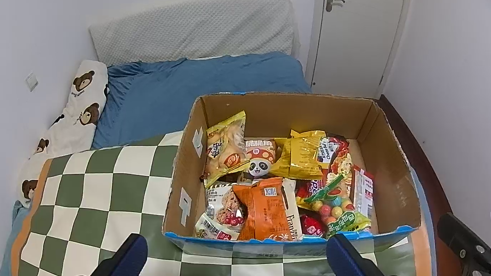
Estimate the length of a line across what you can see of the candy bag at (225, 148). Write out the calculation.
True size: about 6.2 cm
Edges: (207, 150), (244, 147)
Apparent size = sqrt((244 - 207)^2 + (150 - 147)^2) = 37 px
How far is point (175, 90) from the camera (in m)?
1.142
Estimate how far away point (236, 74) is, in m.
1.203
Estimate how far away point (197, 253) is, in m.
0.294
